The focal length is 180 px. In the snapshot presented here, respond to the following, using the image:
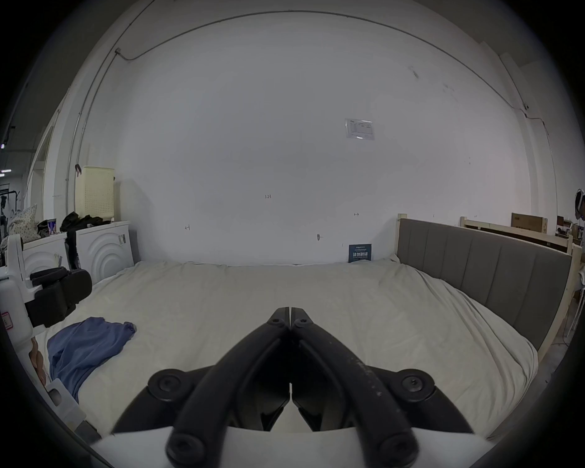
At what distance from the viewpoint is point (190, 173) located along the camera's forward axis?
1.132 m

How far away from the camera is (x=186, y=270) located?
3.236 ft

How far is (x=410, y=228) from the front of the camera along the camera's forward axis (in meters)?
0.955

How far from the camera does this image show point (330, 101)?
1052 mm

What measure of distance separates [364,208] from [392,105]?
3.039 feet

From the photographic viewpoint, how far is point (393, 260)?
3.587ft

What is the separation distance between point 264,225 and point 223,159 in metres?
0.557

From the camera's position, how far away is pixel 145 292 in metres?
0.643

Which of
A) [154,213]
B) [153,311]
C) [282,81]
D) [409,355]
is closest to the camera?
[409,355]

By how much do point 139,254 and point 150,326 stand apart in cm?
123.7

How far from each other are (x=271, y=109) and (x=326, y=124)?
413 millimetres

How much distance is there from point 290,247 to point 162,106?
1.705 m

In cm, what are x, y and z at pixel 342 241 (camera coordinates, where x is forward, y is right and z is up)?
(120.7, 34.8, -5.6)

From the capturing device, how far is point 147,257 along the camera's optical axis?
1237 mm

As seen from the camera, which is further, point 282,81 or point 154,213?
point 154,213

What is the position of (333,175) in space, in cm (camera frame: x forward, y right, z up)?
(114.1, 28.0, 39.9)

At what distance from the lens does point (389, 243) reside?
47.49 inches

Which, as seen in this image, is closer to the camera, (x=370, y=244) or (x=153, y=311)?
(x=153, y=311)

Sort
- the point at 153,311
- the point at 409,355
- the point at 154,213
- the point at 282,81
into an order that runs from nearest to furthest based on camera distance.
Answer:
the point at 409,355, the point at 153,311, the point at 282,81, the point at 154,213

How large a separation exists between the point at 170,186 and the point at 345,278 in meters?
1.407

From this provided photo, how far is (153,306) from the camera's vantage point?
21.57 inches

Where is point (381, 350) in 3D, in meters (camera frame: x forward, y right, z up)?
(0.378, 0.245, -0.320)

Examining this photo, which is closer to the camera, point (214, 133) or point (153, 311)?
point (153, 311)
